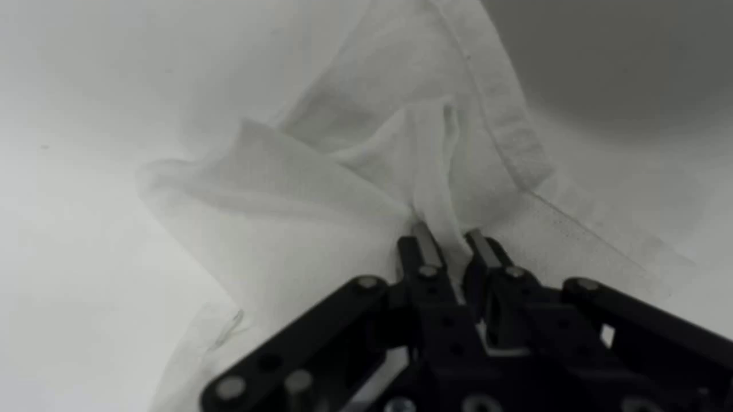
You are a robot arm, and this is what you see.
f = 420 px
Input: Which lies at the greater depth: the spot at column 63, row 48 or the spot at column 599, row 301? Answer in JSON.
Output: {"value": "spot at column 63, row 48"}
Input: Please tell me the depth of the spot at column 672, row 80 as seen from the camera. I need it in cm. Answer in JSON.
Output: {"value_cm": 15.0}
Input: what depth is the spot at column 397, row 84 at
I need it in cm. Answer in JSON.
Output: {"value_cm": 15.6}
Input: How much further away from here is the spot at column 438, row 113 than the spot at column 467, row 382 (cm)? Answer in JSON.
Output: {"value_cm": 7.9}
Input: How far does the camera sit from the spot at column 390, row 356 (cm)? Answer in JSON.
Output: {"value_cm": 12.4}
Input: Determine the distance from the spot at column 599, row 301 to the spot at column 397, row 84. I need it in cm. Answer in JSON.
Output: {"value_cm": 9.7}
